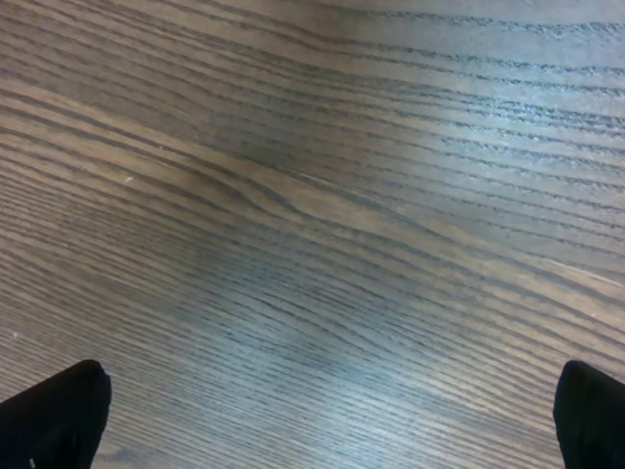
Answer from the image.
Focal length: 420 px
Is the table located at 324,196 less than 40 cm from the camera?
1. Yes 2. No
1
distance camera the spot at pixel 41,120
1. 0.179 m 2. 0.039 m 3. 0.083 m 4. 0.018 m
1
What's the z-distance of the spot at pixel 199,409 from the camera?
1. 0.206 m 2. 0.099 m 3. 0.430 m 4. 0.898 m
1
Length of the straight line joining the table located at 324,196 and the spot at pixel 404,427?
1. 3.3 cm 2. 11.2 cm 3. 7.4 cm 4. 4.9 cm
2
